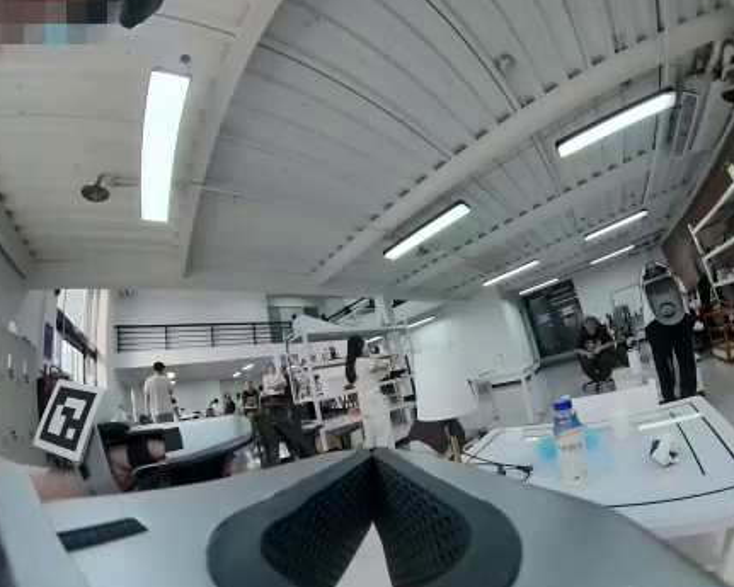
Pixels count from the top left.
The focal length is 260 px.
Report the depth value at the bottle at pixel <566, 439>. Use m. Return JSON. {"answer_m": 0.42}
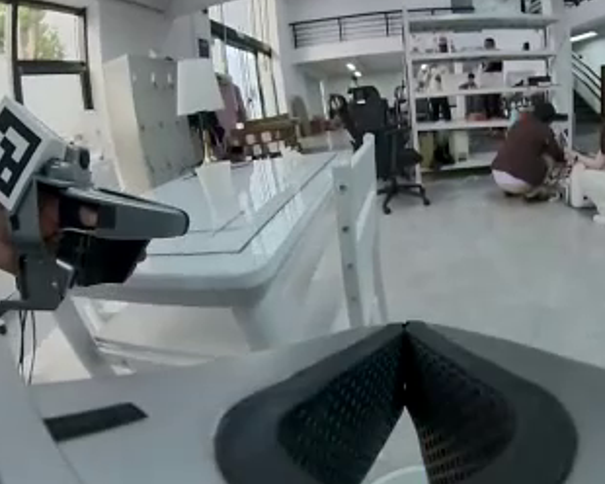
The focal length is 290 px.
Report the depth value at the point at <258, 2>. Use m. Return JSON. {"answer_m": 4.30}
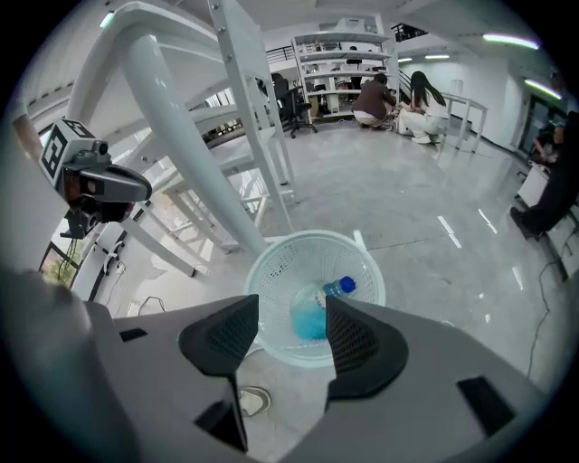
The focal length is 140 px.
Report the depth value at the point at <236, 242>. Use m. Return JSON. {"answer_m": 0.65}
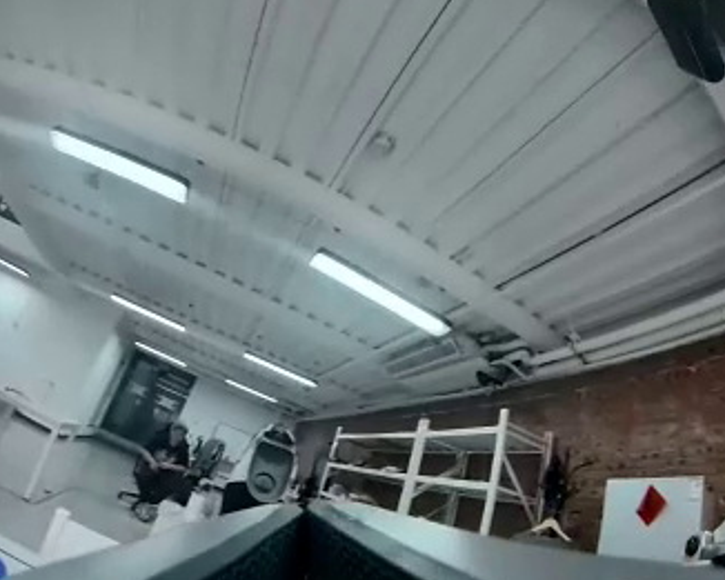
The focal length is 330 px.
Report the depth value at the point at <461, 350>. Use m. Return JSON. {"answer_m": 3.20}
